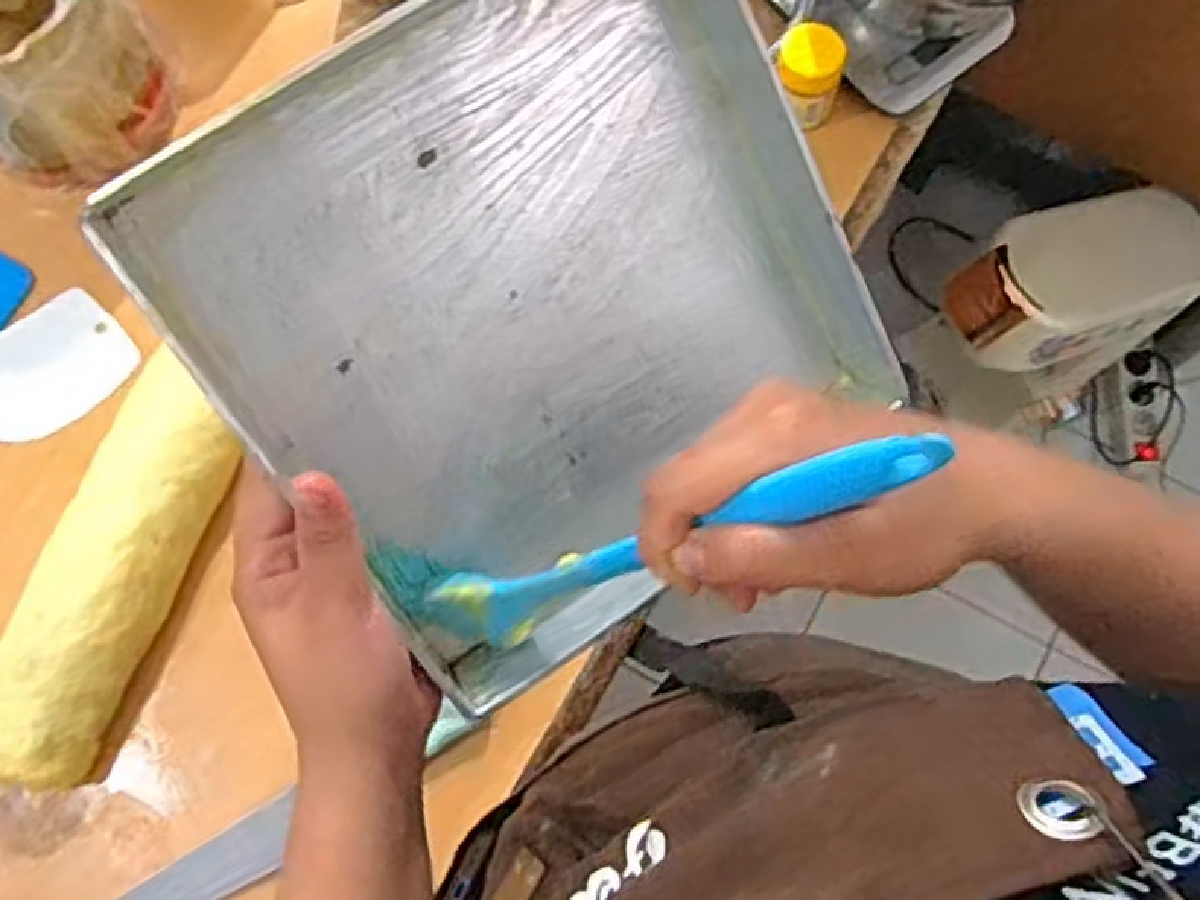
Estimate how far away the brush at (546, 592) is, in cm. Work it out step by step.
Edge pixels: (379, 585), (951, 460)
Physical size across the view ≈ 19.8 cm
Apparent size = sqrt((951 - 379)^2 + (585 - 460)^2) = 585 px
Focal length ≈ 1020 px
Distance = focal length * physical size / apparent size = 1020 * 19.8 / 585 = 34.5 cm
